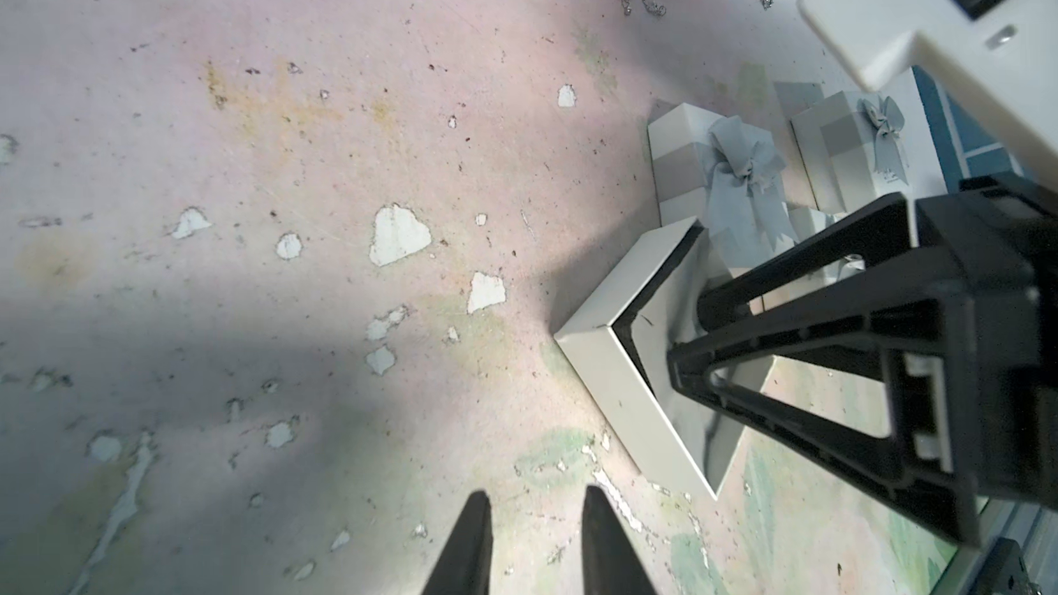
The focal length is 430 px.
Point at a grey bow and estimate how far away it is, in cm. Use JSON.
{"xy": [888, 120], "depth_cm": 28.6}
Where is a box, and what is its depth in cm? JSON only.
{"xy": [853, 155], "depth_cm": 27.5}
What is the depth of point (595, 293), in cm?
17.1
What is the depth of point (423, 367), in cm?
13.4
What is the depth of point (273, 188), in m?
0.121
